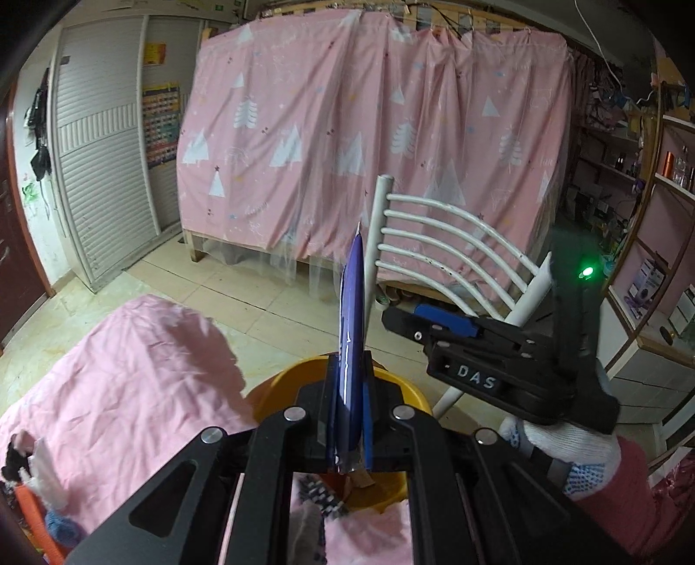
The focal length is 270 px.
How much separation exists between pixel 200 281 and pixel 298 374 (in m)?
1.426

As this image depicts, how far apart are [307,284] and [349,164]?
2.256ft

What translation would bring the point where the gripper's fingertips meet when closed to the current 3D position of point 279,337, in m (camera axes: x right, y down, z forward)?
(-0.328, 0.162, 1.104)

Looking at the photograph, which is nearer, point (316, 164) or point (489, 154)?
point (489, 154)

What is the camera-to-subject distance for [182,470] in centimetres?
4.8

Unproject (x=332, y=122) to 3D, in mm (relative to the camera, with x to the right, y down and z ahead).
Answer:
(-74, -783, 1022)

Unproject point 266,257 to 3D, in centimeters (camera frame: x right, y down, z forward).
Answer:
(-46.6, -21.9, 145.3)

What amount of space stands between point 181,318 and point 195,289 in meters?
1.352

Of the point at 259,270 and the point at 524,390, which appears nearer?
the point at 524,390

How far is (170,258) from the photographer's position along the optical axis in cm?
166.9

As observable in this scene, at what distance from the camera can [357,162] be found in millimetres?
1122

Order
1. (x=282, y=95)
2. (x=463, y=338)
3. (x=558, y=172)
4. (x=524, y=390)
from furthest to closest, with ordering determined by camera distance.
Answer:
(x=282, y=95) > (x=558, y=172) > (x=463, y=338) > (x=524, y=390)

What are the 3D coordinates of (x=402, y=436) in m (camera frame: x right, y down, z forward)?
(0.016, 0.042, 0.071)

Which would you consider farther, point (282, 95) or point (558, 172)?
point (282, 95)

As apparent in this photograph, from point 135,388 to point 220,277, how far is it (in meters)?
1.512

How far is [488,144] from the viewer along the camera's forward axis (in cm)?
86.9

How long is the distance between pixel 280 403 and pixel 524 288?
401 mm

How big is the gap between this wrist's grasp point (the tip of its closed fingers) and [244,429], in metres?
0.125

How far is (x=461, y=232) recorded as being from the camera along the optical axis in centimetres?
41.6

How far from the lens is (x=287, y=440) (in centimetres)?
6.7

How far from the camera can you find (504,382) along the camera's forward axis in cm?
11.6

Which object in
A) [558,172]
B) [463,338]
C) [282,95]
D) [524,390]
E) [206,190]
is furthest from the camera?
[206,190]

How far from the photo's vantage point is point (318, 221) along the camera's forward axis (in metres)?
1.224

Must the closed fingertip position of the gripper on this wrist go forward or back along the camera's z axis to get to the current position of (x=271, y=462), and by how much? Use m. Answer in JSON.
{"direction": "back", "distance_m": 0.075}

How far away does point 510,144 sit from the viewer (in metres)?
0.819

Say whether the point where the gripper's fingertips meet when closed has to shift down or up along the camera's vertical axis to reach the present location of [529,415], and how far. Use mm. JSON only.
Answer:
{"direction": "down", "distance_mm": 25}

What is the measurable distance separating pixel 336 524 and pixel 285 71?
4.911ft
